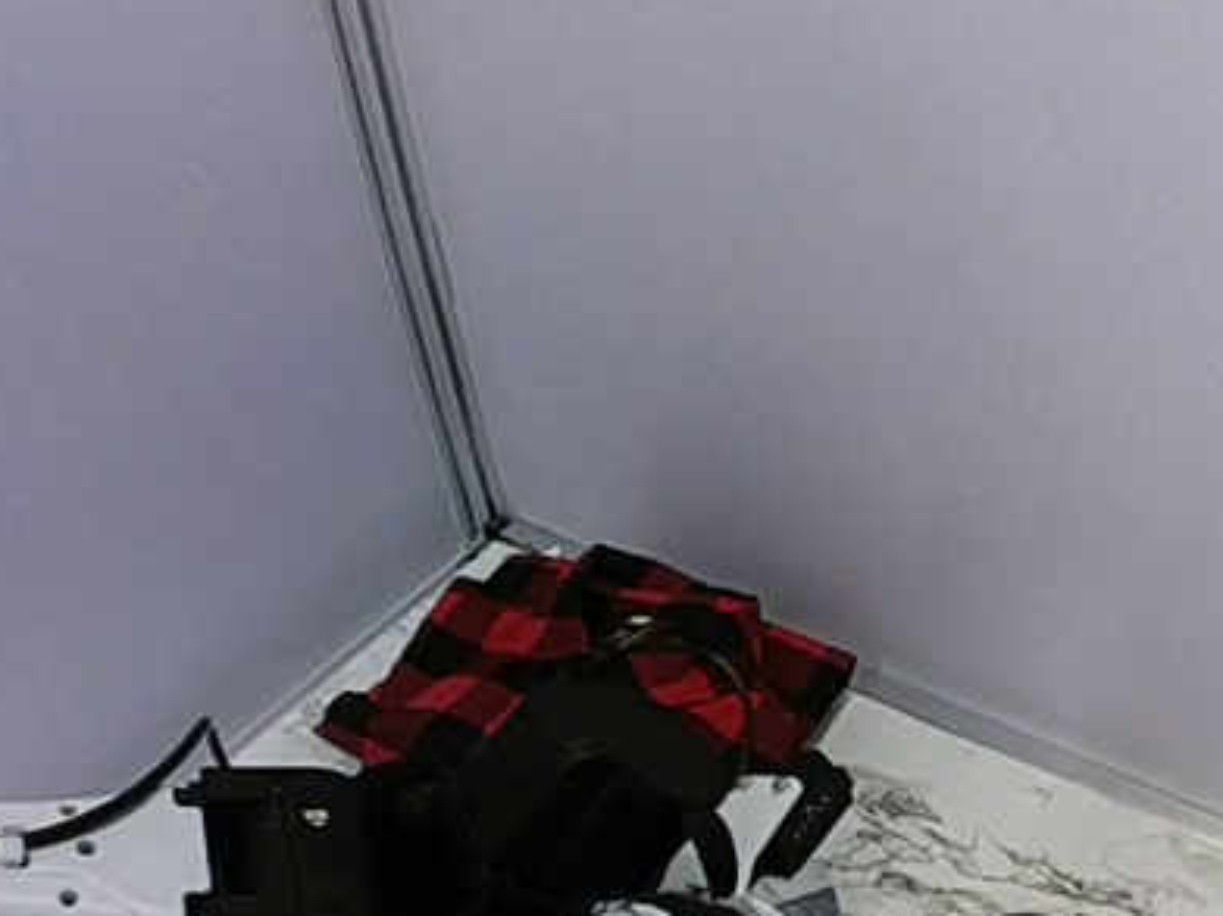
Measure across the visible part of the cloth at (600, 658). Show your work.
Physical span ≈ 29.8 cm
Opposite edges: (403, 655), (853, 662)
Span in pixels = sqrt((853 - 403)^2 + (662 - 655)^2) = 450 px
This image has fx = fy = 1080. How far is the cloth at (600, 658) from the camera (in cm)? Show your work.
Depth = focal length * physical span / span in pixels = 1080 * 29.8 / 450 = 71.5 cm
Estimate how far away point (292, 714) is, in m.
0.77
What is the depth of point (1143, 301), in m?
0.46
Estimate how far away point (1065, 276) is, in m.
0.48
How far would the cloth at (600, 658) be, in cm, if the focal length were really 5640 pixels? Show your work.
Depth = focal length * physical span / span in pixels = 5640 * 29.8 / 450 = 373.5 cm
